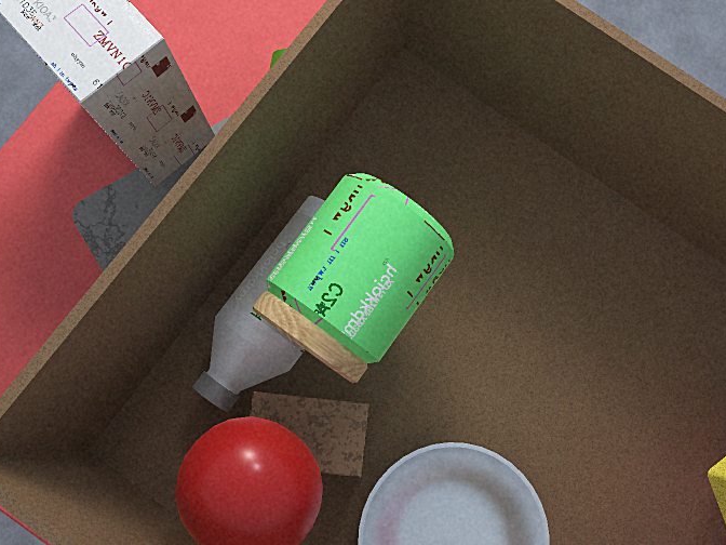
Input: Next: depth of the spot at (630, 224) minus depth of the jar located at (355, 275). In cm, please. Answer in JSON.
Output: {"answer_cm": 14.9}
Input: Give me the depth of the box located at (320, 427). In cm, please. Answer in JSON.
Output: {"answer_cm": 49.0}
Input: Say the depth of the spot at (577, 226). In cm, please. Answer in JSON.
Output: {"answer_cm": 57.8}
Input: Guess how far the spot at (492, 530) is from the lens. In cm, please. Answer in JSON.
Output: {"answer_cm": 53.0}
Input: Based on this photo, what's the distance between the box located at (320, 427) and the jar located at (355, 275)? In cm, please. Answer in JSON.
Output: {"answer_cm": 11.8}
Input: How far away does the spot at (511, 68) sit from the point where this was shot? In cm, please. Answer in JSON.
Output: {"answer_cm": 52.8}
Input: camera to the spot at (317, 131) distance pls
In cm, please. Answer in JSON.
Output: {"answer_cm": 54.6}
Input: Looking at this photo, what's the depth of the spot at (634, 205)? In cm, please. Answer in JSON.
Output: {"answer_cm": 58.1}
